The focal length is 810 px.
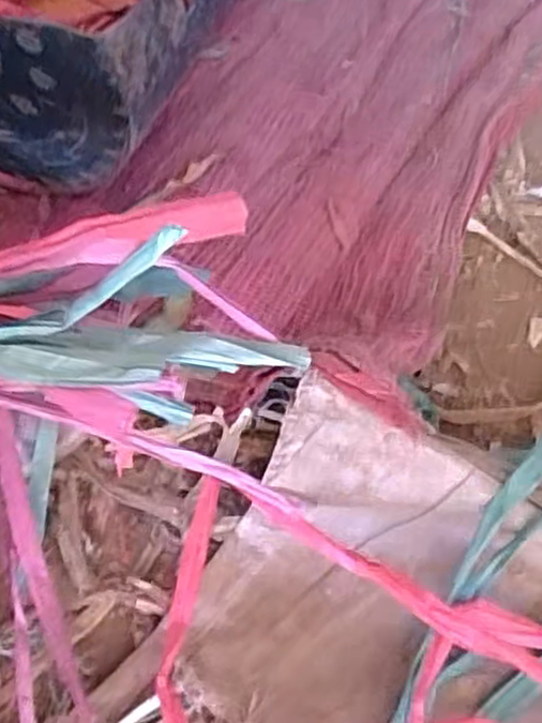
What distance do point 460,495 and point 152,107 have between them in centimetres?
26.0

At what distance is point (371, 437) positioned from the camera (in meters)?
0.395

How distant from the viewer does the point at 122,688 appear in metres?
0.395

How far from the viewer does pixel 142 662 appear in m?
0.404

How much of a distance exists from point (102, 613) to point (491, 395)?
243 millimetres

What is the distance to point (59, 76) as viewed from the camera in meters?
0.413

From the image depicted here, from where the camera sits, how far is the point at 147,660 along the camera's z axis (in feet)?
1.327

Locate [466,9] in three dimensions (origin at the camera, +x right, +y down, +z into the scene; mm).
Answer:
(145, -263, 594)

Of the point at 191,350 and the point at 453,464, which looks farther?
the point at 453,464

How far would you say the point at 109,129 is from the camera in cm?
42.9

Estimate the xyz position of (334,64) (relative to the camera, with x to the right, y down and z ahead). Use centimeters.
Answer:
(4.6, -21.4, 57.2)

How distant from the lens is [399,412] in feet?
1.310

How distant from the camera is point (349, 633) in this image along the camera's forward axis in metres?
0.406

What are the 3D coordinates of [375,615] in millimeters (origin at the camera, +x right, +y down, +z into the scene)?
(50, 122, 408)

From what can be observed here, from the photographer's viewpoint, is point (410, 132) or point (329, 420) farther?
point (410, 132)

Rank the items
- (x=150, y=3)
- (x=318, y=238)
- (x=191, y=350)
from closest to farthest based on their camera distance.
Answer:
(x=191, y=350) < (x=150, y=3) < (x=318, y=238)

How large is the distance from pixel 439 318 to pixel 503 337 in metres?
0.044

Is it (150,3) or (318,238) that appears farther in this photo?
(318,238)

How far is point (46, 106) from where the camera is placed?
44.7cm

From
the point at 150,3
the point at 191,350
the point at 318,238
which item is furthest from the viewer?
the point at 318,238

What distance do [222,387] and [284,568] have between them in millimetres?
104

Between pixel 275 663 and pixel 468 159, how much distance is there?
1.085 ft

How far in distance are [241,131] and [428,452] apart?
0.271 meters
